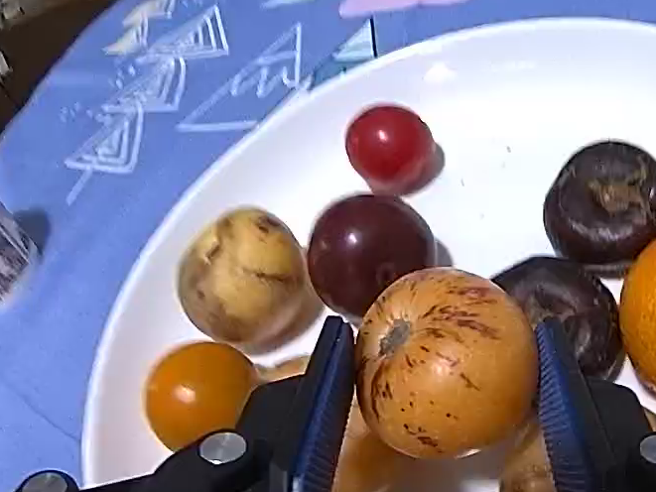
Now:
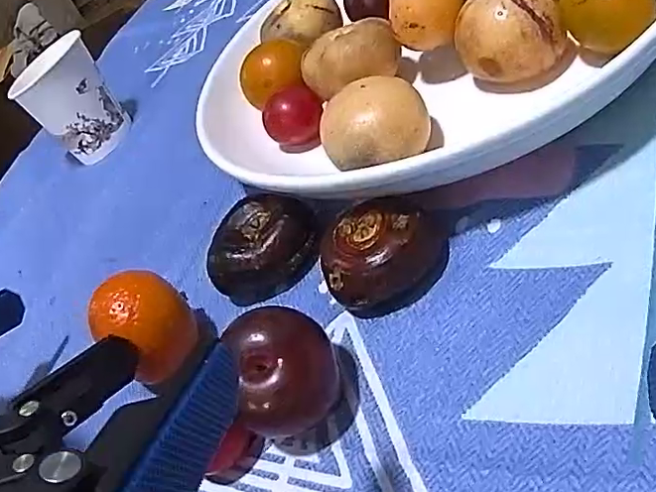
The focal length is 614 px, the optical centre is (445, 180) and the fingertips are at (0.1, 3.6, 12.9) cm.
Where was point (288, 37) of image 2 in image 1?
[216, 329]
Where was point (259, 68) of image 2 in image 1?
[171, 403]
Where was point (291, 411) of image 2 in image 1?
out of view
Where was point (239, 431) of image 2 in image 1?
out of view
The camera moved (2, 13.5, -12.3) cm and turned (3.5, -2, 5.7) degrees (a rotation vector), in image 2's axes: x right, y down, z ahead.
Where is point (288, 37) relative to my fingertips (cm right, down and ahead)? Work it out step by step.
Same point in image 1: (216, 329)
Lens distortion: large, but it has little effect on this depth
With the camera's turn undone = (216, 329) rotated by (-3.5, 2, -5.7) degrees = (254, 389)
Disparity in y = 389 - 37 = 352 px
Pixels from centre = 389 - 180 = 209 px
Depth = (focal length * move down - pixels from centre * move ahead) / disparity = (614 * 13.5 - 209 * (-12.3)) / 352 = (8289 - (-2570.7)) / 352 = 10859.7 / 352 = 30.9 cm
Right of the camera: about -8.3 cm
Down from the camera: about -7.6 cm
Offset = (right, down, depth) - fingertips = (-8.3, -7.6, 30.9) - (0.1, 3.6, 12.9) = (-8.4, -11.2, 18.0) cm
Is that point where the fingertips would close? no
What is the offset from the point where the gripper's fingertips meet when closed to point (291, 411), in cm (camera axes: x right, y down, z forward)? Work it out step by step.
Same point in image 1: out of view, so can't triangulate
Estimated depth: about 16.1 cm
Right of the camera: about -4.4 cm
Down from the camera: about 6.5 cm
Offset = (right, down, depth) - fingertips = (-4.4, 6.5, 16.1) - (0.1, 3.6, 12.9) = (-4.5, 2.9, 3.2) cm
Is that point where the fingertips would close? no
